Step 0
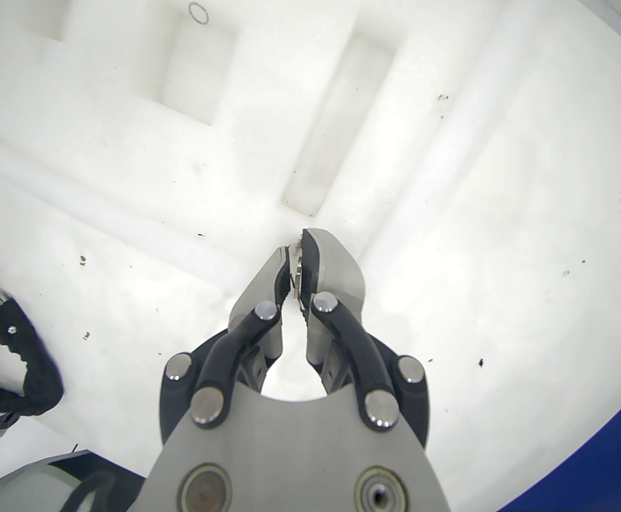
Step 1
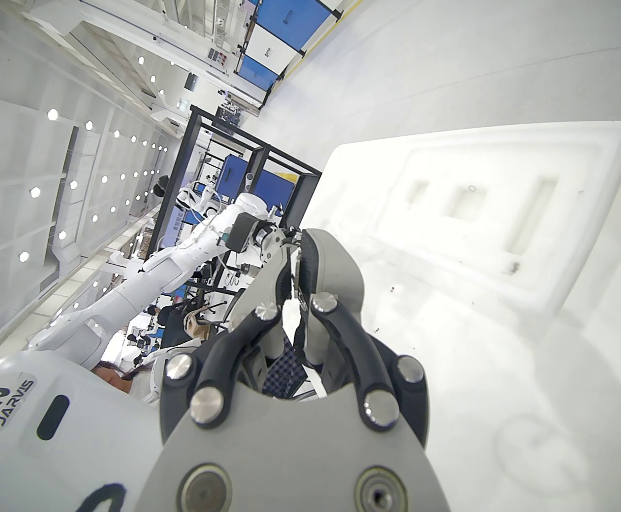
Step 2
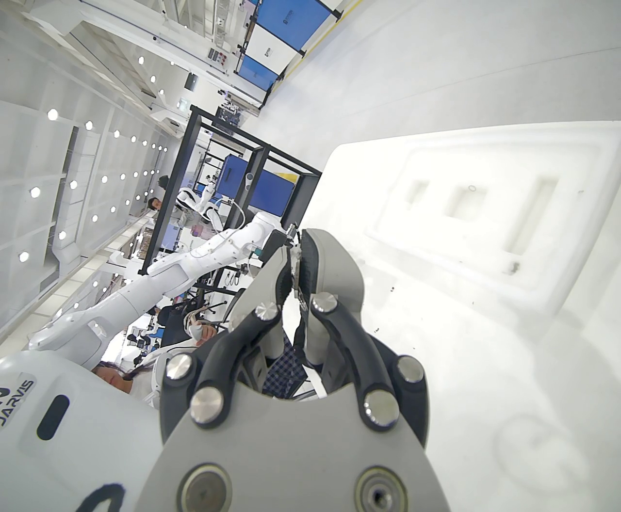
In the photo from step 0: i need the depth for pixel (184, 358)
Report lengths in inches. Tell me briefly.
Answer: The z-distance from the camera to pixel (184, 358) is 2.9 in.
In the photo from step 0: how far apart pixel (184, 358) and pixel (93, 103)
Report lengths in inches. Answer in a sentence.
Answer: Measured in 3D, the distance from pixel (184, 358) to pixel (93, 103) is 7.0 in.
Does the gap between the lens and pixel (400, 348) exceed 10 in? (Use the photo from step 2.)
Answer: Yes
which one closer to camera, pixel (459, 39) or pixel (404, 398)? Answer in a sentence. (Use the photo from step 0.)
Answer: Of pixel (459, 39) and pixel (404, 398), the one in front from the camera's view is pixel (404, 398).
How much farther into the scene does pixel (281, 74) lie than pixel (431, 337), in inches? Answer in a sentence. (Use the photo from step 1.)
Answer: With pixel (431, 337) set to zero depth, pixel (281, 74) sits at 191.4 in.
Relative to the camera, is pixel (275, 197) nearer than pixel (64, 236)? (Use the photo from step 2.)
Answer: Yes
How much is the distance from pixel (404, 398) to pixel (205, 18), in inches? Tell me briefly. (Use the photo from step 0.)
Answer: Pixel (404, 398) and pixel (205, 18) are 7.9 in apart.
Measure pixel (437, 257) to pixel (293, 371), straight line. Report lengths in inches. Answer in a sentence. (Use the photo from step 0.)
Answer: The real-world distance between pixel (437, 257) and pixel (293, 371) is approximately 6.1 in.
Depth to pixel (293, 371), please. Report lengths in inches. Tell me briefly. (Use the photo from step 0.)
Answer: The z-distance from the camera to pixel (293, 371) is 8.1 in.
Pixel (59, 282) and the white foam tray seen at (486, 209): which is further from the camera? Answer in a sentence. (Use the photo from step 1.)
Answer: As for pixel (59, 282) and the white foam tray seen at (486, 209), the farther away is pixel (59, 282).
